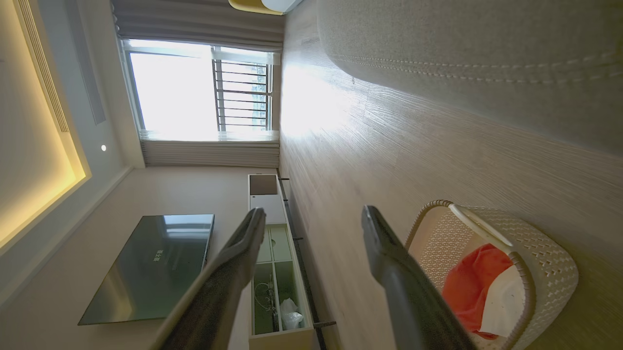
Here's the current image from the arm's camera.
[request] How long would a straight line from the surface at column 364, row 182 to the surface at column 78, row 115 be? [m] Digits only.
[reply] 3.410
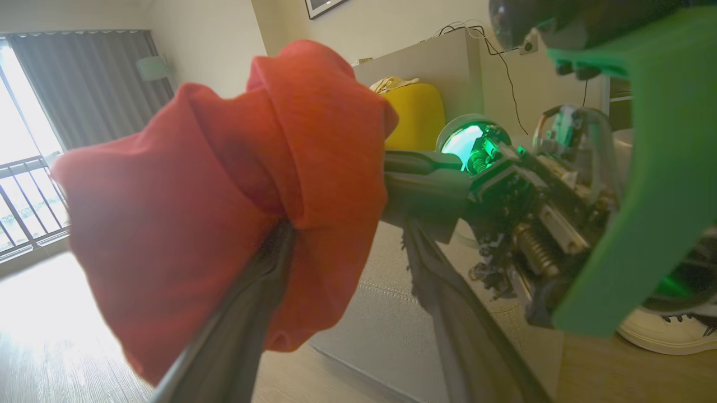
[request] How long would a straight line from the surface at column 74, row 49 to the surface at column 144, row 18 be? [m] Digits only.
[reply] 0.799
